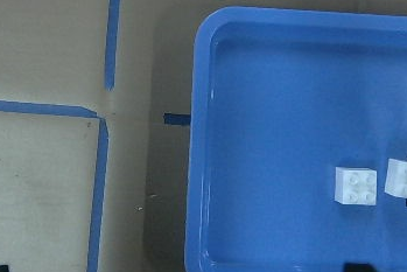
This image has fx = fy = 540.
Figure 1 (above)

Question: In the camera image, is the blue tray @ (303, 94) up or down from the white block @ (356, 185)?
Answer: up

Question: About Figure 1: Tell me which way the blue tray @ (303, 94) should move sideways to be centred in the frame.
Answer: left

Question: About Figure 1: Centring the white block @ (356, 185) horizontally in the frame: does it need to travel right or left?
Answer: left

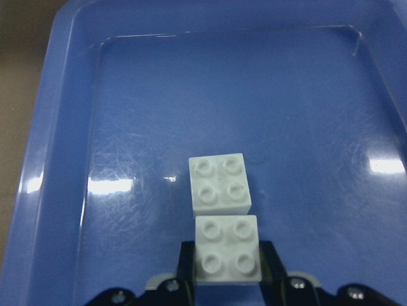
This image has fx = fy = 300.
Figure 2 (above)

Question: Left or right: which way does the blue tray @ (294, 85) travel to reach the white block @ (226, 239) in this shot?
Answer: left

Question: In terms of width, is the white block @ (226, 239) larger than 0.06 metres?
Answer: no

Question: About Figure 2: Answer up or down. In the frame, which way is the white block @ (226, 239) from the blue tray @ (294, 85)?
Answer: down

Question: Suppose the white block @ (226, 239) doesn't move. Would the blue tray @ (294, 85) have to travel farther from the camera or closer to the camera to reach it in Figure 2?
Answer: closer

